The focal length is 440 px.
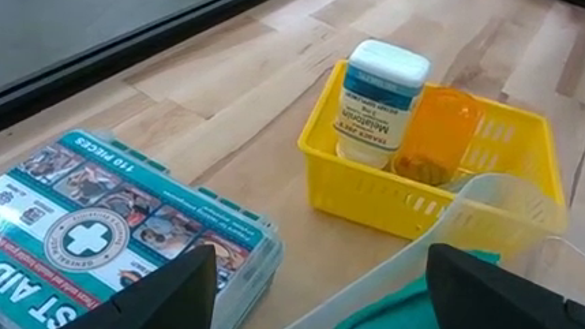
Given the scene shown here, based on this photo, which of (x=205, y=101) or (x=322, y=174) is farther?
(x=205, y=101)

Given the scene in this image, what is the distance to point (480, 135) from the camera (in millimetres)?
314

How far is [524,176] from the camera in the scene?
29.5cm

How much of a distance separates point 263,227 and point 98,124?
176 millimetres

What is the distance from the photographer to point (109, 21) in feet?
6.71

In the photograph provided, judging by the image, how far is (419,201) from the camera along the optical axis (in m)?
0.25

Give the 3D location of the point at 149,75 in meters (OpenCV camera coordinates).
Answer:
(-0.121, -0.074, 0.372)

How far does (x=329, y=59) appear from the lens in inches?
17.07

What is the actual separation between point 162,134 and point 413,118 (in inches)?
7.00

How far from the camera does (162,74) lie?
0.38 metres

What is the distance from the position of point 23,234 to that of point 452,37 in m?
0.47

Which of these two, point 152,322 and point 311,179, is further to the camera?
point 311,179

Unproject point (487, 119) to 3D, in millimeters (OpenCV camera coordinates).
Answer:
(135, -31, 309)

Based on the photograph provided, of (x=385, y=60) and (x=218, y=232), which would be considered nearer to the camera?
(x=218, y=232)

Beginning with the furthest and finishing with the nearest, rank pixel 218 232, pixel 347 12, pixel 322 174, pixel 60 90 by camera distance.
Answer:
pixel 347 12 → pixel 60 90 → pixel 322 174 → pixel 218 232

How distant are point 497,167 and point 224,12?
1.002ft

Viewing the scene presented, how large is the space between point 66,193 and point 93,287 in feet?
0.19

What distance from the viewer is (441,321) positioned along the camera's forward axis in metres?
0.10

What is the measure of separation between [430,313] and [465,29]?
0.41 meters

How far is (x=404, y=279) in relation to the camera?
0.23 meters

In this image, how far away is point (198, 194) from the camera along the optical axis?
0.731 ft

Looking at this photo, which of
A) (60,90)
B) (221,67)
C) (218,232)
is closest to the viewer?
(218,232)

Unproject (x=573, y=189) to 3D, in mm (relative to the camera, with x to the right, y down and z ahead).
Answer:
(217, 19, 342)
